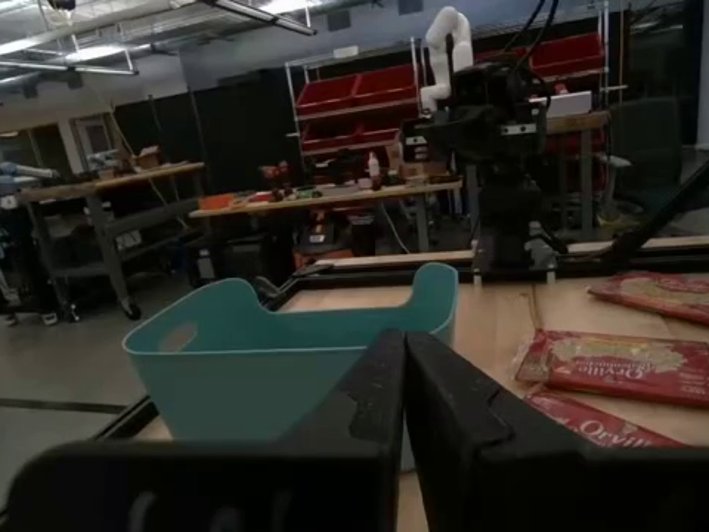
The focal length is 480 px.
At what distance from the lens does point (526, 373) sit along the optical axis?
1.450 ft

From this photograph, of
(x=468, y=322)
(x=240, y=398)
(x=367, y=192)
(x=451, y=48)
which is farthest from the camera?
(x=367, y=192)

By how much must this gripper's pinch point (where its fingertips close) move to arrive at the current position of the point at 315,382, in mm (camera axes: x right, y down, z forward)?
(-45, 75, 281)

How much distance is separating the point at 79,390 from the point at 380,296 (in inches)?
92.70

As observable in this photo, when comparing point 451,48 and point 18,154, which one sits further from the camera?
point 18,154

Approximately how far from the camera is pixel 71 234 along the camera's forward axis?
3.484 meters

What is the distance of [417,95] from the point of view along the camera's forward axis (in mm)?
3820

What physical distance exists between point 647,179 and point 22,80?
5638 mm

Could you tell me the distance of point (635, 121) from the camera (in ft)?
10.021

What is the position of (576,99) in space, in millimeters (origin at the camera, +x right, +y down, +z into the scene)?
(1056, -789, 2239)

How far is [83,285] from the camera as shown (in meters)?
3.685

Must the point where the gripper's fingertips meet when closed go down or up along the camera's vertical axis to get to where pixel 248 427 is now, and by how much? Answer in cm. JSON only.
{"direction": "down", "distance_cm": 11.6}

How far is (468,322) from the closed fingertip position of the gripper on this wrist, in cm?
50.8

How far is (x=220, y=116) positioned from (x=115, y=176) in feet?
3.780

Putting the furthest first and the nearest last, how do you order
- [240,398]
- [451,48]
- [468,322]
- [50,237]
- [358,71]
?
[358,71] → [50,237] → [451,48] → [468,322] → [240,398]

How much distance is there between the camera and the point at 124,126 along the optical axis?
179.96 inches

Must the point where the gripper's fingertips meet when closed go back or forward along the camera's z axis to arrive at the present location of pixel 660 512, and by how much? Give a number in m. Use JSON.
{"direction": "back", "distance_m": 0.074}

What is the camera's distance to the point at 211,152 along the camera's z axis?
429.3 centimetres

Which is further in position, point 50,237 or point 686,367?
point 50,237

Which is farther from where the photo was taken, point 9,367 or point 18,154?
point 18,154

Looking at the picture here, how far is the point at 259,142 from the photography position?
4.219m

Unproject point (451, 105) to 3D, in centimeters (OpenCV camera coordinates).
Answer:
(11.9, -19.7, 58.6)

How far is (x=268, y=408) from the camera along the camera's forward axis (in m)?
0.397

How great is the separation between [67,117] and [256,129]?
2.090m

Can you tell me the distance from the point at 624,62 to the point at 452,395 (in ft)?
15.141

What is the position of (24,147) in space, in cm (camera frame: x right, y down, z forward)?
(-319.5, -115.0, 467.9)

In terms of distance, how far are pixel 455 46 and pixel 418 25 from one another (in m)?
2.249
